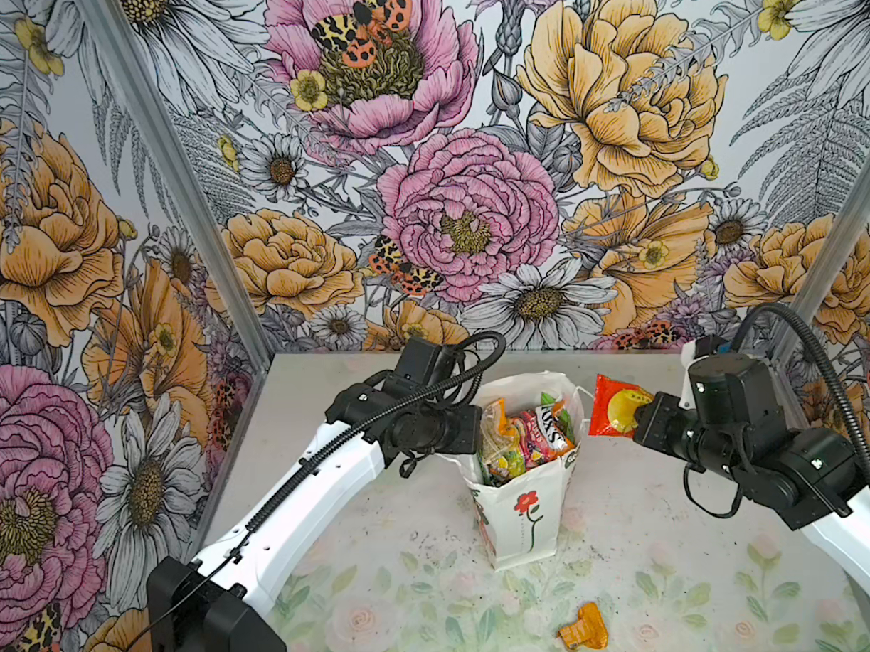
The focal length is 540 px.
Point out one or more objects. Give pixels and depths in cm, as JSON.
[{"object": "small orange snack packet", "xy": [589, 631], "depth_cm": 83.8}]
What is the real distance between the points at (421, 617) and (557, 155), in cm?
80.0
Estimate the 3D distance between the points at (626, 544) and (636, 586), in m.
0.074
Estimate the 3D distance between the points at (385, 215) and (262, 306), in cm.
36.1
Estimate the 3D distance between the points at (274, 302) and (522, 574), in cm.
76.6
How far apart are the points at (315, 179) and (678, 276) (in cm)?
72.8
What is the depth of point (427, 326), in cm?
120.9
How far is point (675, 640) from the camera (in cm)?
84.6
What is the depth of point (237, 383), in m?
1.144
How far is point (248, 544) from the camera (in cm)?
44.5
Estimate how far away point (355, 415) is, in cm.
54.0
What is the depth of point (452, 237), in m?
1.033
